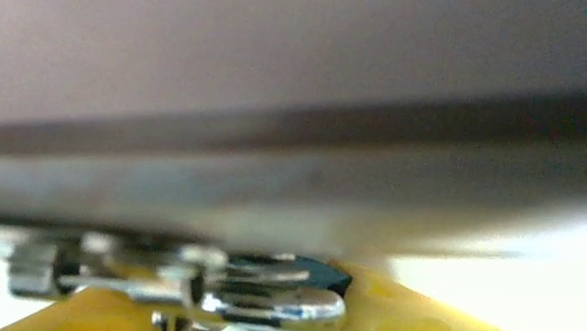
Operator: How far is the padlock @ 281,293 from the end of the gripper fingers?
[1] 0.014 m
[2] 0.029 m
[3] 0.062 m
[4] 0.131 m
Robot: [2]
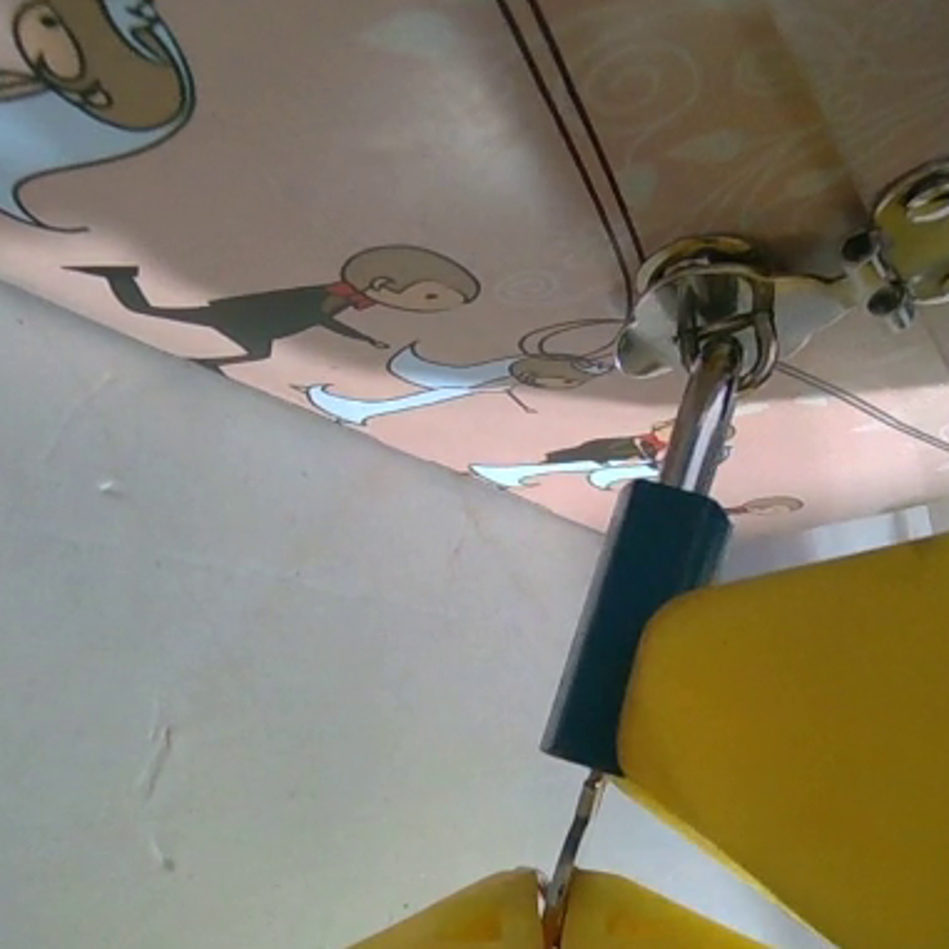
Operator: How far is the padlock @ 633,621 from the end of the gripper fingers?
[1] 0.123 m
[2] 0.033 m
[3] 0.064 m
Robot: [2]
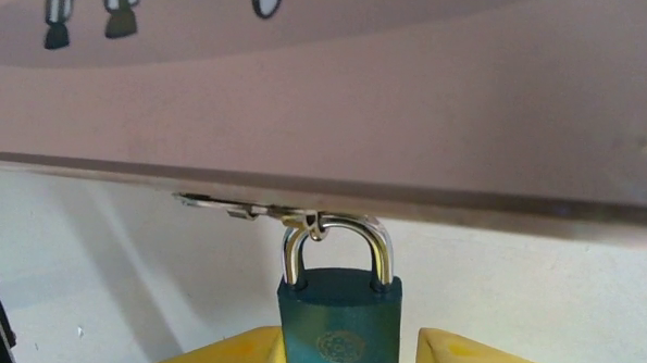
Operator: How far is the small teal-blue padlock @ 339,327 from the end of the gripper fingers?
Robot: 0.011 m
